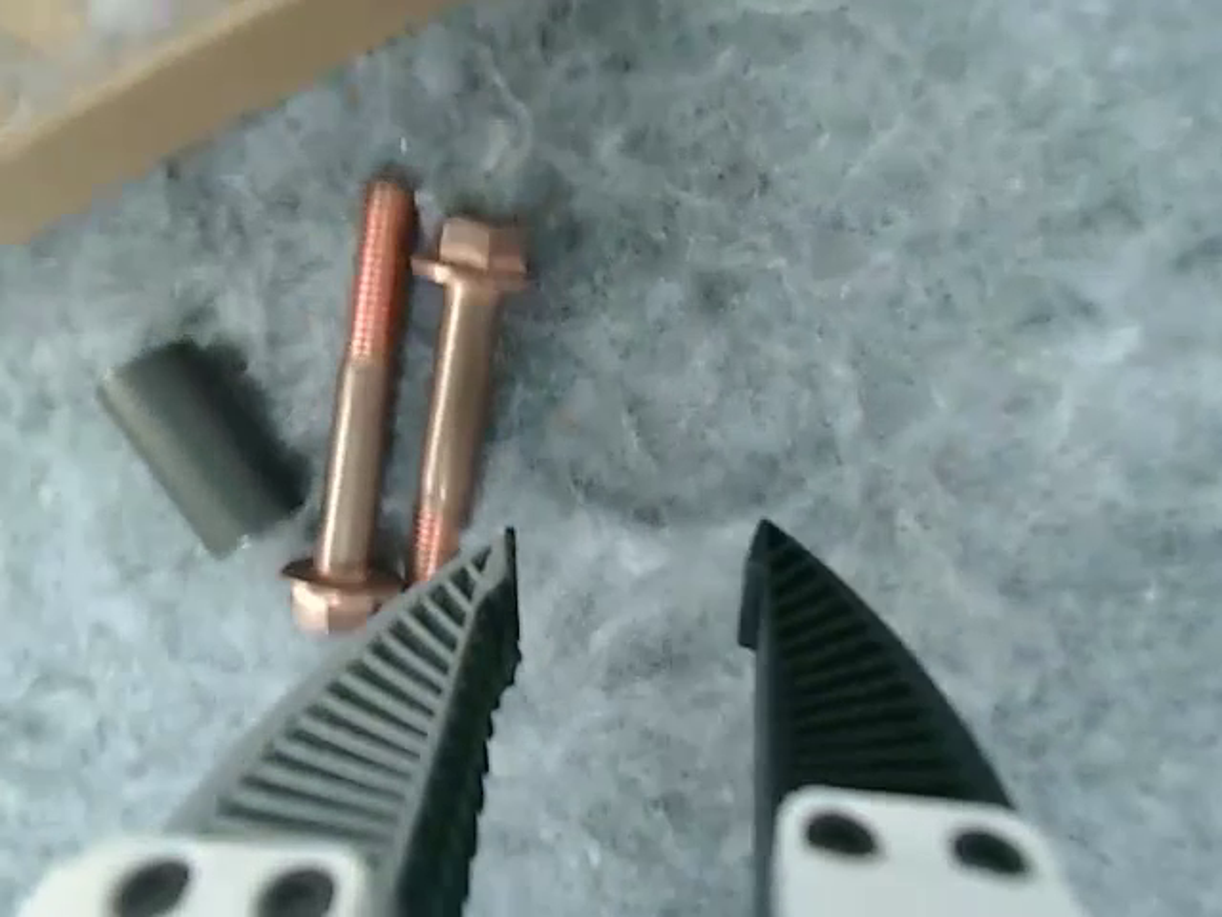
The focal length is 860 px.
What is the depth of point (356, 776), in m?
0.088
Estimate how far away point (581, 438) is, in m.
0.147
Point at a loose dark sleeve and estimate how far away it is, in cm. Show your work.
Pixel: (197, 444)
Edges: (147, 352), (274, 527)
Size in pixels = √((274 − 147)² + (527 − 352)²) = 216 px
Actual size ≈ 3.5 cm
Depth = focal length × actual size / size in pixels = 860 × 3.5 / 216 = 13.9 cm
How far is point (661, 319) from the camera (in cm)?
14.1
